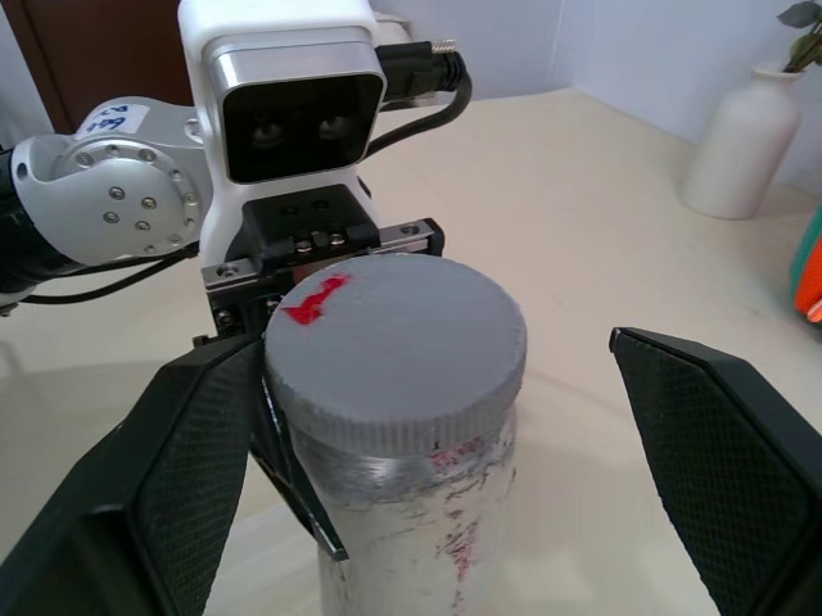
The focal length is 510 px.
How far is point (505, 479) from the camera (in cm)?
10.3
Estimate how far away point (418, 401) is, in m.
0.082
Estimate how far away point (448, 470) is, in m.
0.088
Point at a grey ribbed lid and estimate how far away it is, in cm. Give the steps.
Position in the image: (409, 365)
Endpoints: (266, 356), (524, 356)
Size in the image = 524 - 266 = 258 px
Actual size ≈ 4.6 cm
Distance from the camera = focal length × actual size / size in the image = 510 × 4.6 / 258 = 9.1 cm
